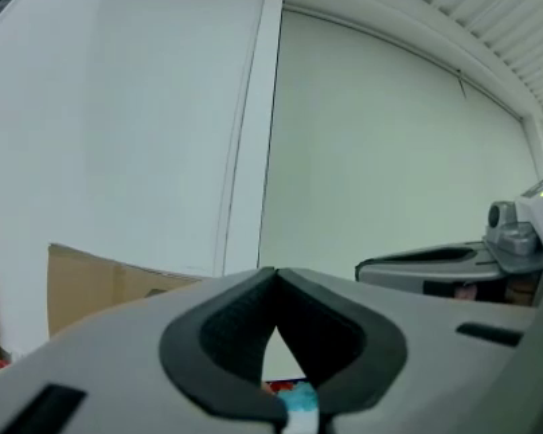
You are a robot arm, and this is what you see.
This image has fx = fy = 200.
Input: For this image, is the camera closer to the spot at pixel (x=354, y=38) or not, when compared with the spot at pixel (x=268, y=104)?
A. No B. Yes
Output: A
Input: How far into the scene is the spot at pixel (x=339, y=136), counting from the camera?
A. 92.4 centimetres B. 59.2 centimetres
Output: A
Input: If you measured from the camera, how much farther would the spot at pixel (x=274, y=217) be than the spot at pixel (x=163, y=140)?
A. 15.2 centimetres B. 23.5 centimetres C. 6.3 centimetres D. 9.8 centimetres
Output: B
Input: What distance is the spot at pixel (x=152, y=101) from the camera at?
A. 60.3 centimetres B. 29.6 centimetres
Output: A
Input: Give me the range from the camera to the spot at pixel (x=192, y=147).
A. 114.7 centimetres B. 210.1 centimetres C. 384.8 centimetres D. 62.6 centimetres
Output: D
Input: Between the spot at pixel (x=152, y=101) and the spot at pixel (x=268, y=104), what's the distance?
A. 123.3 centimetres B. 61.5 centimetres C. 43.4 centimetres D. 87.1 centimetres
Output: C
